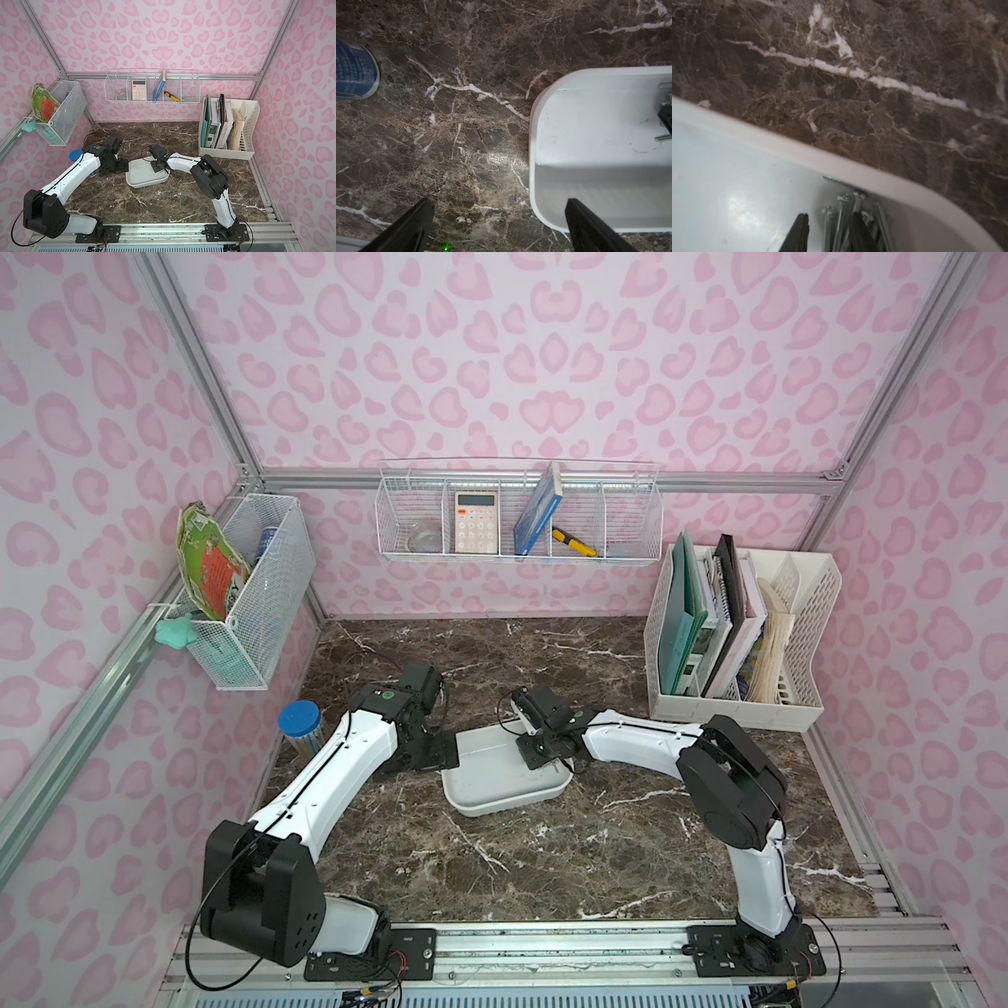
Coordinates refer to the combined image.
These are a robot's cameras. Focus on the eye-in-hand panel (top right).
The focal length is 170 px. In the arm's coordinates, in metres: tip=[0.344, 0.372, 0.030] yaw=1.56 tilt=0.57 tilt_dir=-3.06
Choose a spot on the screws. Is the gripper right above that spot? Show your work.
Screws: pixel (838, 225)
Going straight down, the gripper lands at: (828, 214)
Error right in the picture ~ 0.007 m
Error up in the picture ~ -0.005 m
Picture right, in the arm's axes = (cos(yaw), sin(yaw)) = (cos(1.56), sin(1.56)) = (0.011, 1.000)
Picture up, in the arm's axes = (-sin(yaw), cos(yaw)) = (-1.000, 0.011)
Move = error right * picture right + error up * picture up = 0.007 * (0.011, 1.000) + (-0.005) * (-1.000, 0.011) = (0.005, 0.007) m
Target = tip + move = (0.344, 0.372) + (0.005, 0.007) = (0.349, 0.379) m
Length of the move = sqrt(0.005**2 + 0.007**2) = 0.009 m
Lined up (within 0.02 m)? 0.009 < 0.02, so yes
